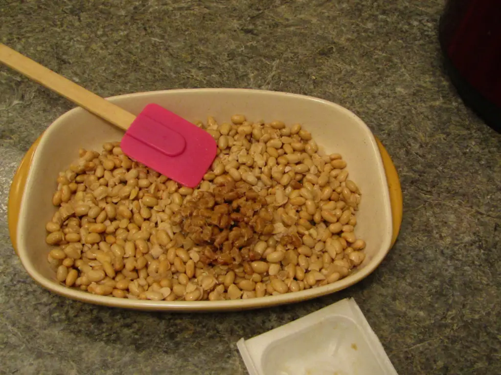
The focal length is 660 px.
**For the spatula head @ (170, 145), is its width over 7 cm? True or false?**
False.

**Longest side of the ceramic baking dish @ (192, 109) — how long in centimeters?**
~30.1 cm.

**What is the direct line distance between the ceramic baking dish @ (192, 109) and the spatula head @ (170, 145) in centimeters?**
~4.0 cm.

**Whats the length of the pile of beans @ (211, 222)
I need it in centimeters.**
~24.0 cm.

